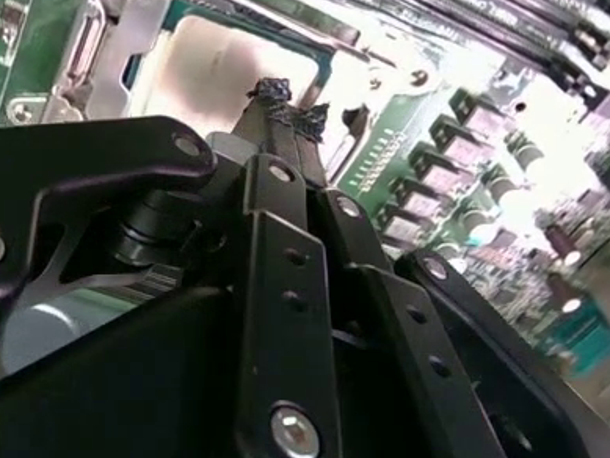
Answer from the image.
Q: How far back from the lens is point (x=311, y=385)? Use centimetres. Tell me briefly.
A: Point (x=311, y=385) sits about 7.2 centimeters away.
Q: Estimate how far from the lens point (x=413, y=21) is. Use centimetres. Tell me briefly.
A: The camera is 15.9 centimeters from point (x=413, y=21).
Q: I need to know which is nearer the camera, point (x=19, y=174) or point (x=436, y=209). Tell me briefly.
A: Point (x=19, y=174), by the look of it.
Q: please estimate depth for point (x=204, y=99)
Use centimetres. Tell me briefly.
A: Roughly 16.0 centimeters from the viewpoint.
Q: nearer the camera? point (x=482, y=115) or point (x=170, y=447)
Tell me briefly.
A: That would be point (x=170, y=447).
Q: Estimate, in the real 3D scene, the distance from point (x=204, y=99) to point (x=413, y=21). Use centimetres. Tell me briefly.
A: That's roughly 5.7 centimeters.
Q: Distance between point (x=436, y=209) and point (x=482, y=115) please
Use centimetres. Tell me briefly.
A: I'd say 3.7 centimeters.
